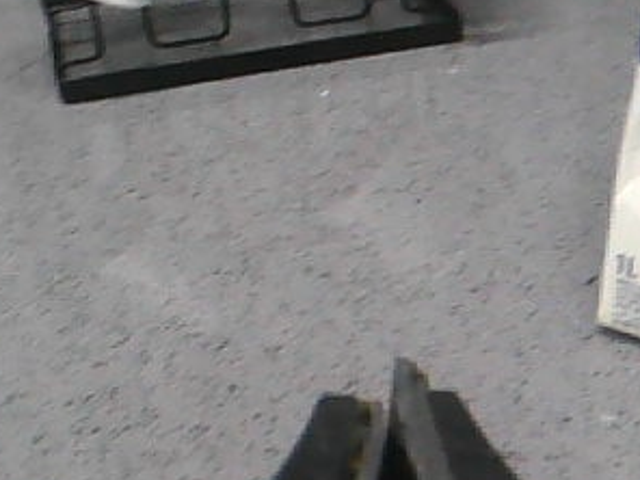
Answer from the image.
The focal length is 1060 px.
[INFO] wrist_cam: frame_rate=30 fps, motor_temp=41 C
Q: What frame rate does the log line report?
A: 30 fps
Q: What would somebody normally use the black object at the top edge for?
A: Holding or draining items, like dishes
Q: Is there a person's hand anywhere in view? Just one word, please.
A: No
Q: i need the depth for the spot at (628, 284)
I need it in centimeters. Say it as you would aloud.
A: Thirty-seven centimetres.
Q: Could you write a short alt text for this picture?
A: A gripper points across a speckled grey surface, with a black rack at the top and part of a pale carton on the right.
